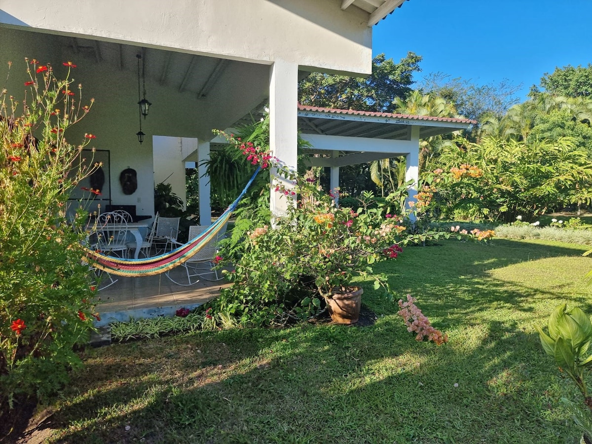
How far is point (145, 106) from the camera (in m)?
6.941
